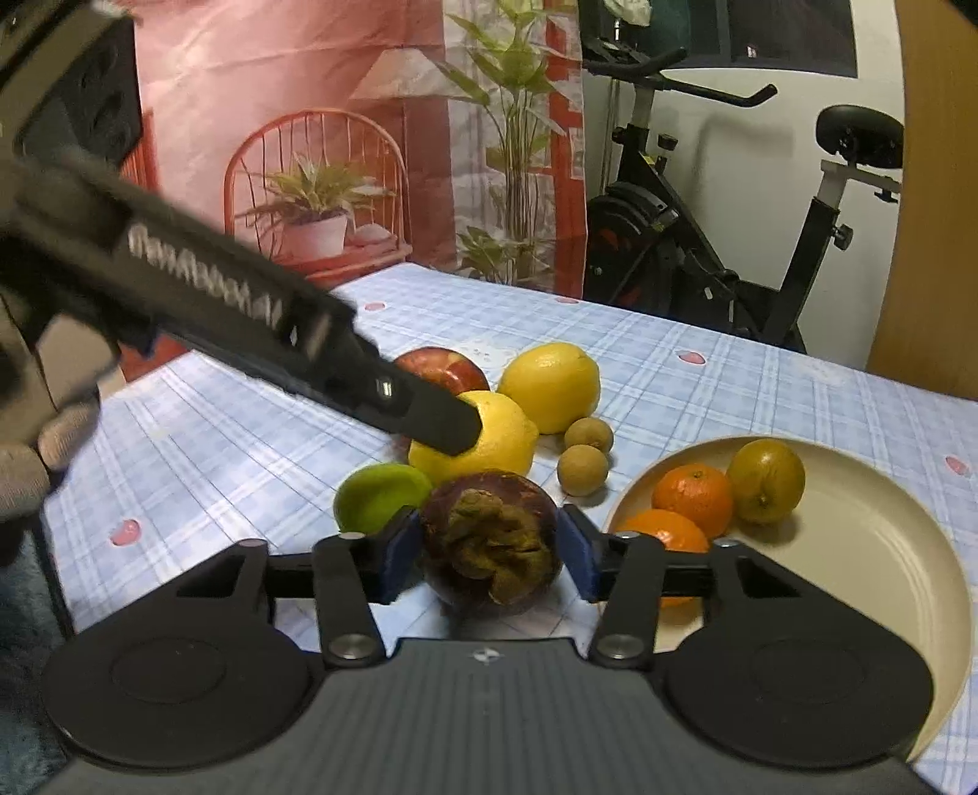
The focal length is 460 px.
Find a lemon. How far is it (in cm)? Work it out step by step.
Pixel: (555, 384)
Edges: (522, 353), (586, 416)
Size in pixels = √((586 − 522)² + (416 − 353)²) = 90 px
Physical size ≈ 5.2 cm
Depth = focal length × physical size / size in pixels = 460 × 5.2 / 90 = 26.6 cm
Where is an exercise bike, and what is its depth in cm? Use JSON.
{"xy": [653, 260], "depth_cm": 110.8}
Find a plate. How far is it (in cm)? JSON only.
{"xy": [857, 536], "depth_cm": 17.4}
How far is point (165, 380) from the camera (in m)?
0.39
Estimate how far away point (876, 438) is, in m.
0.25
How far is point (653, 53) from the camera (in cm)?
117.0
